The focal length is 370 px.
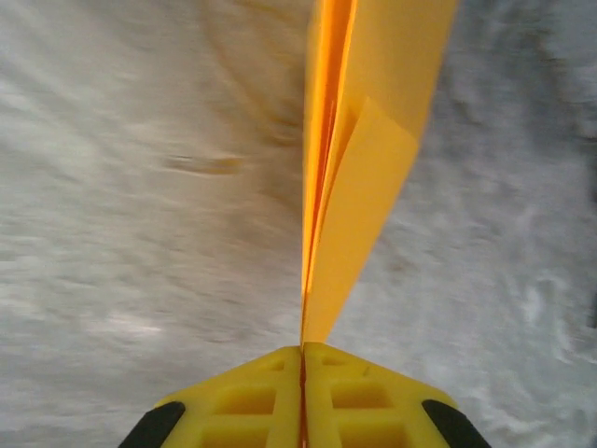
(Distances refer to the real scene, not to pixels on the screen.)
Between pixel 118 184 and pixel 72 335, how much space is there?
0.166 ft

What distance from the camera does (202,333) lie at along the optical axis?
136mm

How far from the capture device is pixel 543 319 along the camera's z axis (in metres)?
0.259

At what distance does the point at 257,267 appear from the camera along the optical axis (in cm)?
14.0

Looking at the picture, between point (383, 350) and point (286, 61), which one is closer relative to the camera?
point (286, 61)

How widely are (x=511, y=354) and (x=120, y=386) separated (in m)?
0.244

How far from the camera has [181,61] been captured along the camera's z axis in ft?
0.362

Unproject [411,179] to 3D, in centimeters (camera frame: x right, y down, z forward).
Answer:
(5.1, -2.0, 16.6)

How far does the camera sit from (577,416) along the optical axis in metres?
0.335

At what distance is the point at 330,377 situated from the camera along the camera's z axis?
0.236 ft

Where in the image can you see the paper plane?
[373,140]

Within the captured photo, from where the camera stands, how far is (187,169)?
0.119 m

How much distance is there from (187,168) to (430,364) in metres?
0.173

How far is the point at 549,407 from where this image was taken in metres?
0.301

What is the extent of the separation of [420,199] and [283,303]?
0.081m

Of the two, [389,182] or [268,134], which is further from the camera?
[389,182]

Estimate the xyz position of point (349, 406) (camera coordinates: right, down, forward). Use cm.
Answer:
(1.0, 3.7, 7.3)

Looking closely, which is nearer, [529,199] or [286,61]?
[286,61]
